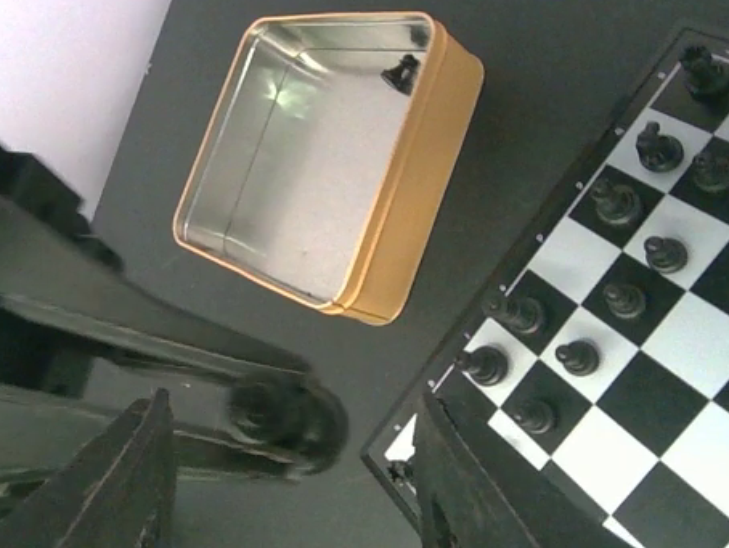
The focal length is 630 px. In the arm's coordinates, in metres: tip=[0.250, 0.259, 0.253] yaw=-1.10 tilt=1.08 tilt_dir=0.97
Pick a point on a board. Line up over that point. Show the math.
Board: at (670, 444)
Going straight down, the gripper lands at: (678, 468)
Error right in the picture ≈ 0.000 m
Error up in the picture ≈ 0.008 m
Picture right, in the arm's axes = (cos(yaw), sin(yaw)) = (cos(-1.10), sin(-1.10)) = (0.454, -0.891)
Picture up, in the arm's axes = (-sin(yaw), cos(yaw)) = (0.891, 0.454)
Move = error right × picture right + error up × picture up = 0.000 × (0.454, -0.891) + 0.008 × (0.891, 0.454) = (0.007, 0.004) m
Target = tip + move = (0.250, 0.259) + (0.007, 0.004) = (0.257, 0.263) m
Distance to move = √(0.007² + 0.004²) = 0.008 m
Lined up before moving (within 0.02 m)? 0.008 < 0.02, so yes
